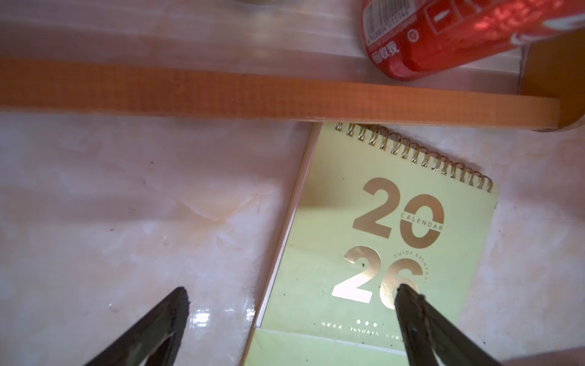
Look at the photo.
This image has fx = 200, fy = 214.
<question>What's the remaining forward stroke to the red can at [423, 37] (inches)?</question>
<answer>Approx. 1.8 inches</answer>
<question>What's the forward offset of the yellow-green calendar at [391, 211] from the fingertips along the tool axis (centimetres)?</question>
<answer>Approx. 5.6 centimetres</answer>
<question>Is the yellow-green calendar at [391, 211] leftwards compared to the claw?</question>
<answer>No</answer>
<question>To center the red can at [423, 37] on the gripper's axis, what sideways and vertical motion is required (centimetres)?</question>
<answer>Right: 6.1 centimetres and up: 10.0 centimetres</answer>
